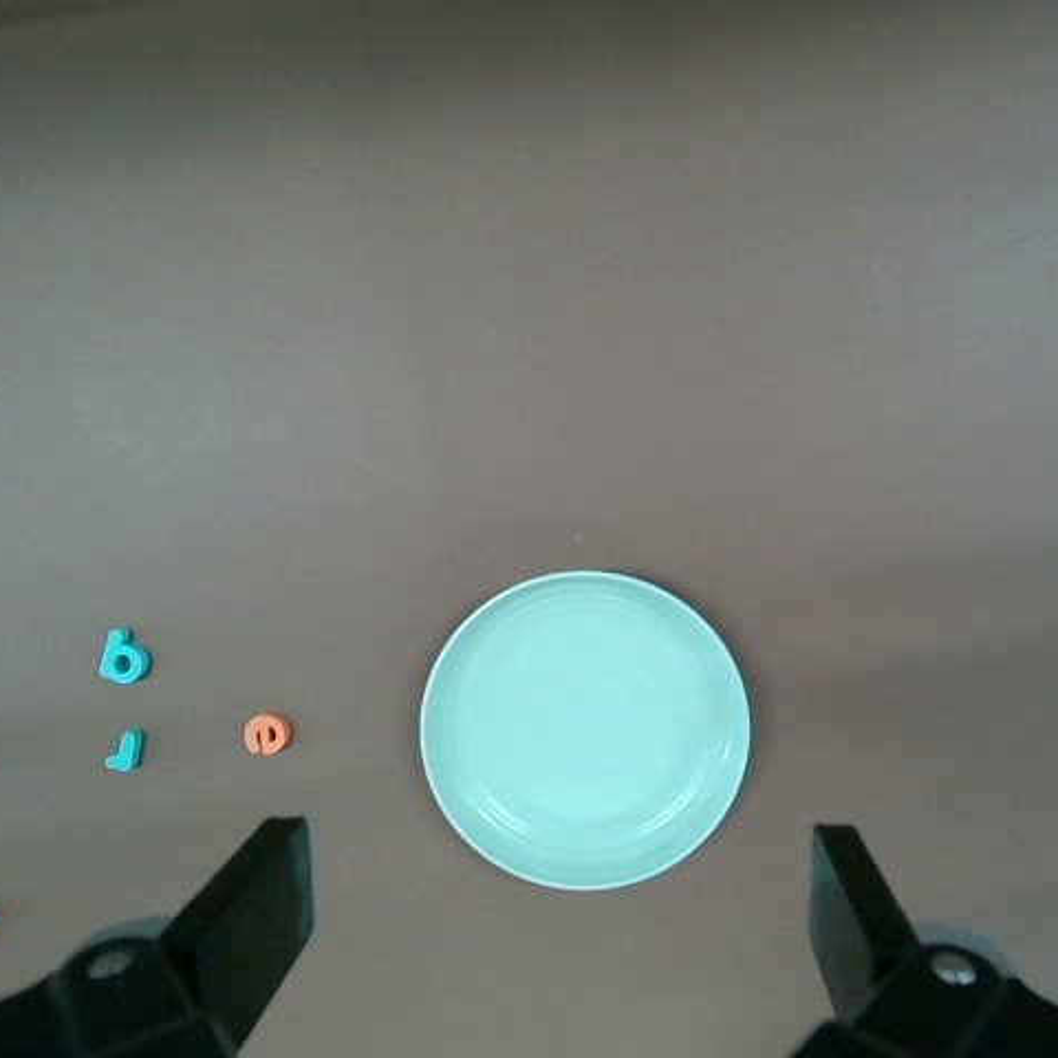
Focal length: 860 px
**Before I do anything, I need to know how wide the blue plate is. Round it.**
Around 20cm, I'd say.

